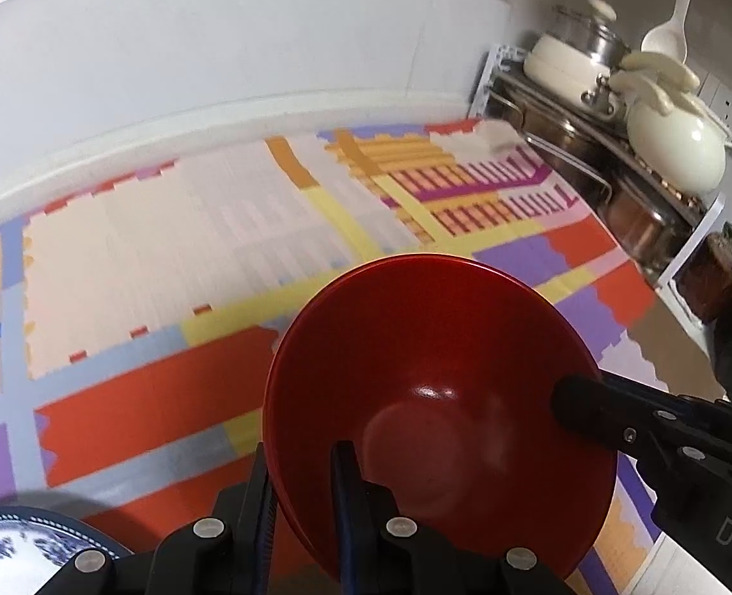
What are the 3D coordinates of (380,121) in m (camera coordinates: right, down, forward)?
(0.027, -0.239, 0.499)

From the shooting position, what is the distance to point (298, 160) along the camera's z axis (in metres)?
0.411

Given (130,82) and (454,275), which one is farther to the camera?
(130,82)

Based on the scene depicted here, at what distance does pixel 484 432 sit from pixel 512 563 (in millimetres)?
94

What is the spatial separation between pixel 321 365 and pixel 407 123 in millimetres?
489

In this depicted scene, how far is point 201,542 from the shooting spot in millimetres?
60

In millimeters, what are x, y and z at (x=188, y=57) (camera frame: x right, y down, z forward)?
(-160, -247, 309)

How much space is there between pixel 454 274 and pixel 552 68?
1.640ft

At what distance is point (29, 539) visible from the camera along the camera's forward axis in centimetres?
11.5

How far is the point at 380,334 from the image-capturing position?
14.5cm

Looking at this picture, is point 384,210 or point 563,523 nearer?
point 563,523

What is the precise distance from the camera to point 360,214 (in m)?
0.371

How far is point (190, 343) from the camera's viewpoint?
9.55 inches

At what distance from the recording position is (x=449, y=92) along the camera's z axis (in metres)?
0.550

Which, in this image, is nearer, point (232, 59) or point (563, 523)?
point (563, 523)

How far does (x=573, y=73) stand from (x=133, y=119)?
0.544 meters

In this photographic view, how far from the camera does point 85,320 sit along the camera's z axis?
23.5 cm

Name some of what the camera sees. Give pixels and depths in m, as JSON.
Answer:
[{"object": "glossy red bowl", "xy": [436, 417], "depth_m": 0.156}, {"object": "colourful mat", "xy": [149, 277], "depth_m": 0.272}]
